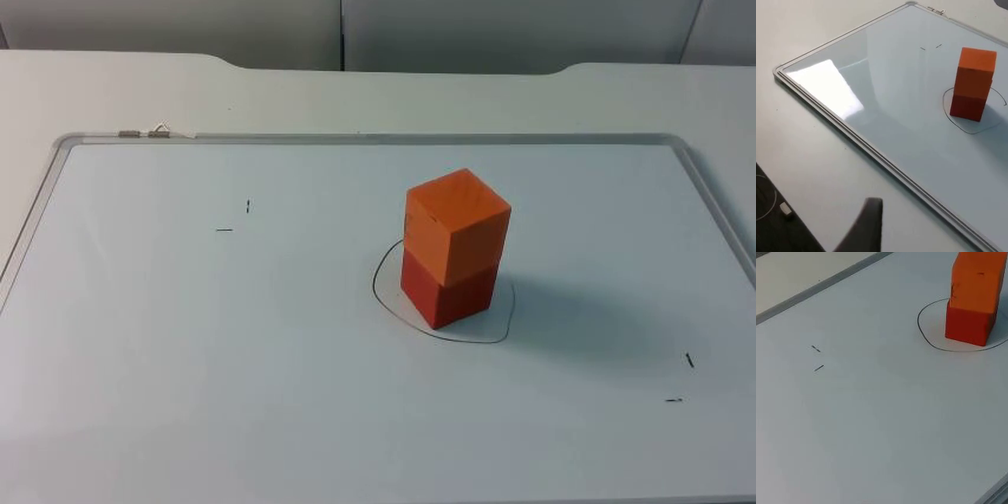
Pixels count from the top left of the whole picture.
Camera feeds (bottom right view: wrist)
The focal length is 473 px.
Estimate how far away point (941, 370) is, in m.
0.545
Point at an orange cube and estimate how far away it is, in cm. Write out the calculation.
Pixel: (980, 277)
Opposite edges: (951, 289), (999, 298)
Apparent span = sqrt((999 - 951)**2 + (298 - 289)**2) = 49 px
Actual span ~ 5.2 cm
Depth = focal length * actual span / apparent span = 473 * 5.2 / 49 = 50.2 cm
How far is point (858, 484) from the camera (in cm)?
45.2
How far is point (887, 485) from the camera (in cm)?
44.9
